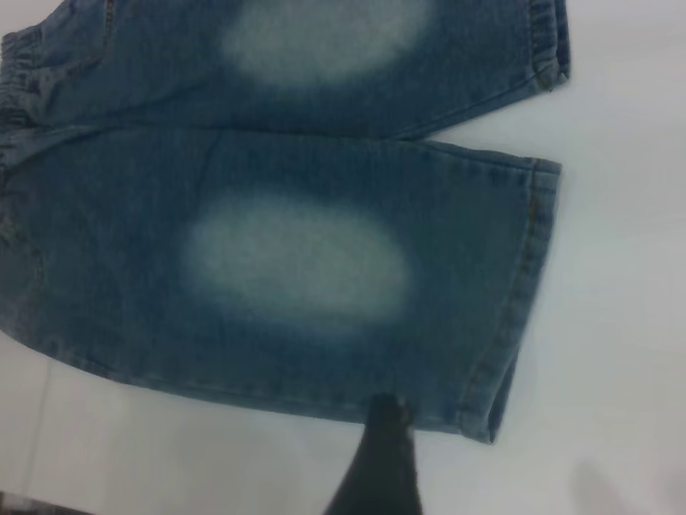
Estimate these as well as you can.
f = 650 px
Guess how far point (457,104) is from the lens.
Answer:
Roughly 485 mm from the viewpoint.
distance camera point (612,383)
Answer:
That's 390 mm.
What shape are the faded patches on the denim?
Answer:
They are roughly oval with soft, blurred edges.
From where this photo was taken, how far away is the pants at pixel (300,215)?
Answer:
The depth is 493 mm.
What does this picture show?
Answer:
A pair of blue denim pants with an elastic waist lies on a white surface, with a blurry dark gripper tip at the bottom edge.
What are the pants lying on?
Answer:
A white surface
